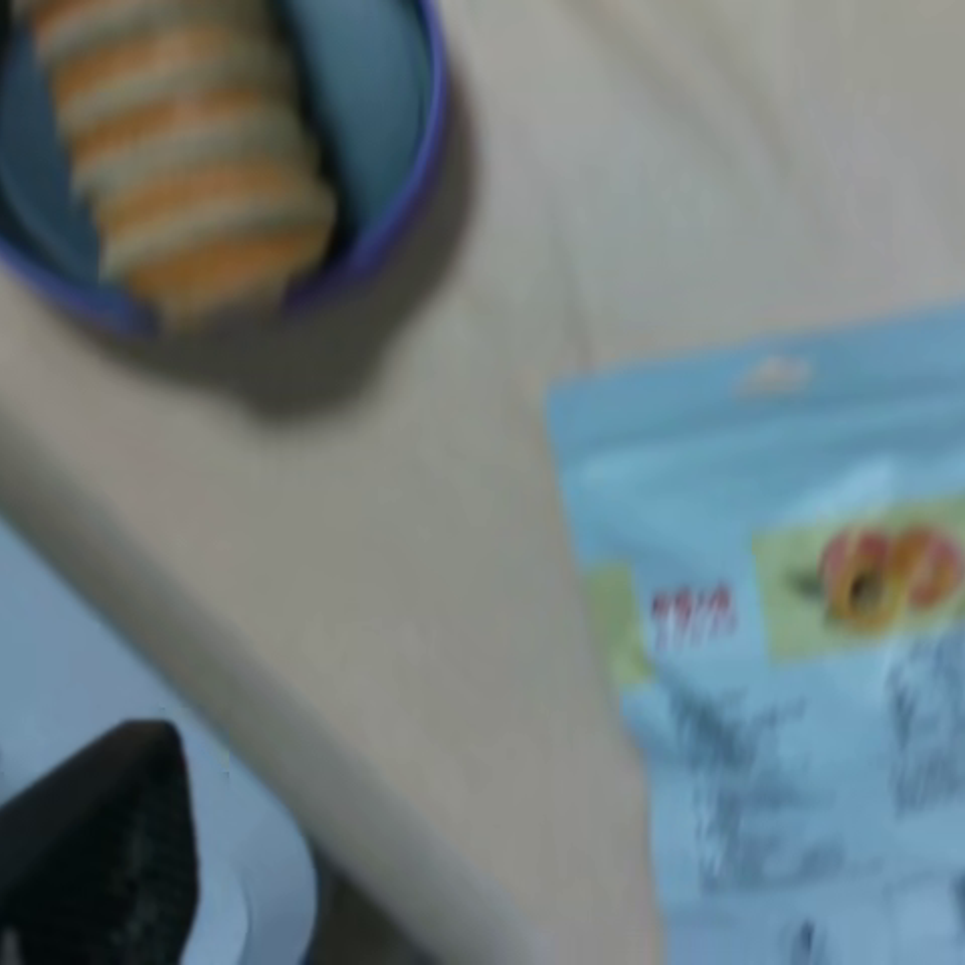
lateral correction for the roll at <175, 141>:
Left.
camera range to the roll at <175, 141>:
11.6 in.
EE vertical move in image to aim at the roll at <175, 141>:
Up.
